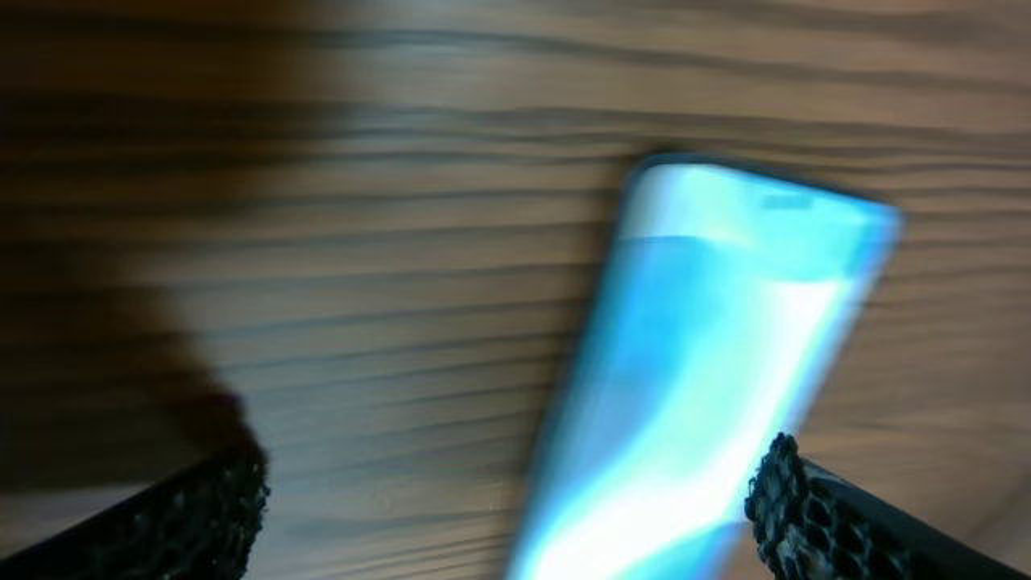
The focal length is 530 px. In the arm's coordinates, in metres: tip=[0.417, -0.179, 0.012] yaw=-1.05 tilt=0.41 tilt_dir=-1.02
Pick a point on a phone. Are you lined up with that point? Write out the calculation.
Phone: at (749, 250)
Where the gripper would land: (471, 404)
Gap right in the image ≈ 0.064 m
Gap up in the image ≈ 0.030 m
Image right, in the arm's axes = (cos(yaw), sin(yaw)) = (cos(-1.05), sin(-1.05)) = (0.498, -0.867)
Image up, in the arm's axes = (-sin(yaw), cos(yaw)) = (0.867, 0.498)
Move = gap right × image right + gap up × image up = 0.064 × (0.498, -0.867) + 0.030 × (0.867, 0.498) = (0.058, -0.041) m
Goal = tip + move = (0.417, -0.179) + (0.058, -0.041) = (0.475, -0.220) m
Distance to move = √(0.058² + (-0.041)²) = 0.071 m
Lined up (within 0.02 m)? 0.071 ≥ 0.02, so no
